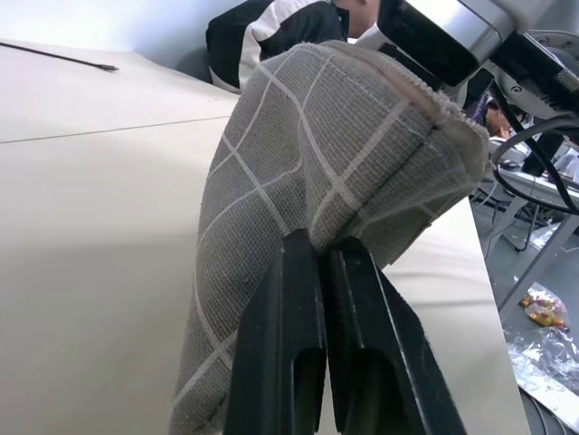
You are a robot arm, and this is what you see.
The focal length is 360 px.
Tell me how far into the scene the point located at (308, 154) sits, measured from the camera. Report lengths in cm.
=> 9.4 cm
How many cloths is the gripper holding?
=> The gripper is holding one cloth.
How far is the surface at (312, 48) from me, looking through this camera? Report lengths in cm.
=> 11.5 cm
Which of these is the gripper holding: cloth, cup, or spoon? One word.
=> Cloth
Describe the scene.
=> A black gripper holds a grey cloth with white lines above a pale tabletop. Part of a robot arm is at the upper right, and a person in a black and white top is behind the cloth. Further back on the right are another table and some clear plastic on the floor.
